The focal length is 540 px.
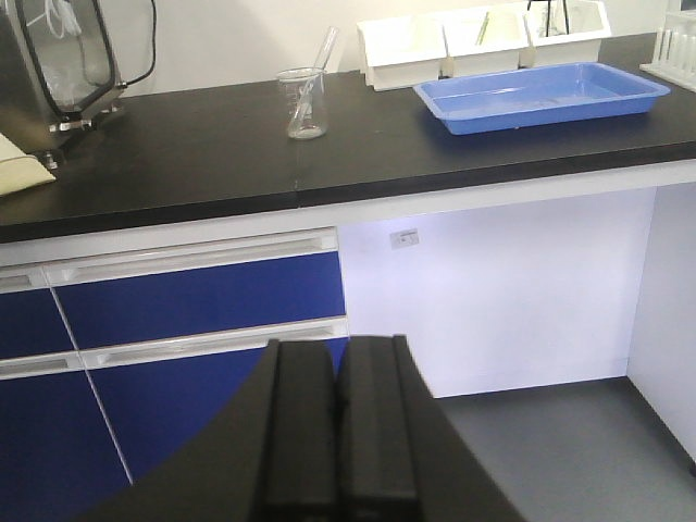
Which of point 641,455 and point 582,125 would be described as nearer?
point 582,125

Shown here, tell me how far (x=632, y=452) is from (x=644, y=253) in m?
0.415

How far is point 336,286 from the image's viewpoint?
2.503ft

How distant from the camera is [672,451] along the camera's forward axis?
3.675ft

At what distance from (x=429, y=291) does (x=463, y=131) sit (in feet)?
1.603

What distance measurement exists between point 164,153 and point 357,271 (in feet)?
1.557

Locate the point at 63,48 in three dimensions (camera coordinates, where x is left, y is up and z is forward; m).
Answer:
(0.485, 0.333, 0.949)

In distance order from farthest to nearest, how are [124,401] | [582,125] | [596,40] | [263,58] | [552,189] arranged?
1. [263,58]
2. [596,40]
3. [124,401]
4. [582,125]
5. [552,189]

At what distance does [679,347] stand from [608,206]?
317 mm

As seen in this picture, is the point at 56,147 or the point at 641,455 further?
the point at 641,455

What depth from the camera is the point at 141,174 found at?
799mm

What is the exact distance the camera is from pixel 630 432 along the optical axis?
1173 millimetres

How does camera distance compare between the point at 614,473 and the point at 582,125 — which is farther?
the point at 614,473

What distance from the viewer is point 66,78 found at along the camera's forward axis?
94.2cm

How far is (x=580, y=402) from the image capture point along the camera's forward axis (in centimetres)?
125.9

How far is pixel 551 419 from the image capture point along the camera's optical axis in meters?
1.224

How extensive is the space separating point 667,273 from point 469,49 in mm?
608

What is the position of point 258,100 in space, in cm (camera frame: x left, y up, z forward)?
(17.4, 29.2, 113.9)

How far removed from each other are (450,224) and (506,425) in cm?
47.9

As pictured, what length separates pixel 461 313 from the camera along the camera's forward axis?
122.1 cm

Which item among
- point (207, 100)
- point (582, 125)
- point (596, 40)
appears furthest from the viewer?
point (207, 100)

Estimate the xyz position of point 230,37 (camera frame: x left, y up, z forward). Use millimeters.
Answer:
(265, 482, 1298)

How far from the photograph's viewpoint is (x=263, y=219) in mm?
697
